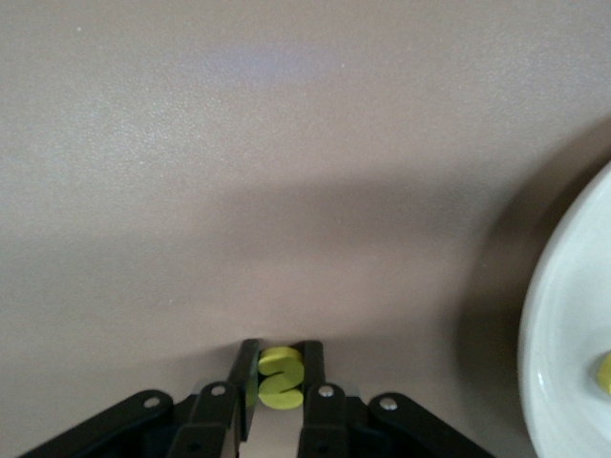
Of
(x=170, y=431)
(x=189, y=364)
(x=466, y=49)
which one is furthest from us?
(x=189, y=364)

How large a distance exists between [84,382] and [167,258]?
6.8cm

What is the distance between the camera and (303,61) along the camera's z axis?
0.138m

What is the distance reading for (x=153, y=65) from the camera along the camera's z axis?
5.45 inches

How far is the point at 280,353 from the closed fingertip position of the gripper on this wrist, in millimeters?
18

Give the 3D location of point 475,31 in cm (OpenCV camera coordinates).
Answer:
(6.2, -7.4, 13.6)

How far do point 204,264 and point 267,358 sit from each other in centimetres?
4.6

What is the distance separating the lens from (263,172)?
0.145m

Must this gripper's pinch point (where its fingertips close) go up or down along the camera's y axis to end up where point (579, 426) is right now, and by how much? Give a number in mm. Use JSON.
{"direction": "down", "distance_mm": 21}

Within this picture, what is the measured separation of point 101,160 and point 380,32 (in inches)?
4.63

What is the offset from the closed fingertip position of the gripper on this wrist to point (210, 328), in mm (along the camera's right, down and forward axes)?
(-30, -19, -9)

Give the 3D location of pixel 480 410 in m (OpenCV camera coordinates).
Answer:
(0.075, 0.078, 0.159)

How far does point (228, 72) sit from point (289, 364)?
0.381ft

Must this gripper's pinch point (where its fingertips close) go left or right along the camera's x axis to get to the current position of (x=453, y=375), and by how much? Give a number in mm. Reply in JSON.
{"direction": "right", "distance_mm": 73}

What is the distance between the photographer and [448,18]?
135 mm

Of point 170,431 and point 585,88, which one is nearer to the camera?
point 170,431

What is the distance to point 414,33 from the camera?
13.6 cm

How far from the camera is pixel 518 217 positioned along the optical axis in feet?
0.478

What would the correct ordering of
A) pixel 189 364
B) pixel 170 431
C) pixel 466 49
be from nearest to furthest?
1. pixel 170 431
2. pixel 466 49
3. pixel 189 364

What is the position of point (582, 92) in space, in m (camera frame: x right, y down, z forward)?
(0.104, -0.052, 0.139)

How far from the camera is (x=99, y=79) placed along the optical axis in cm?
13.9

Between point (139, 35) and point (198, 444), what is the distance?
0.139 meters

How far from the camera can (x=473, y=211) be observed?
146 millimetres

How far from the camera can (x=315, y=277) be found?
151 millimetres

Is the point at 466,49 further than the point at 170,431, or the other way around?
the point at 466,49

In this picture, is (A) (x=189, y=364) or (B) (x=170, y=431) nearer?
(B) (x=170, y=431)

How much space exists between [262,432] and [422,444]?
0.302 feet
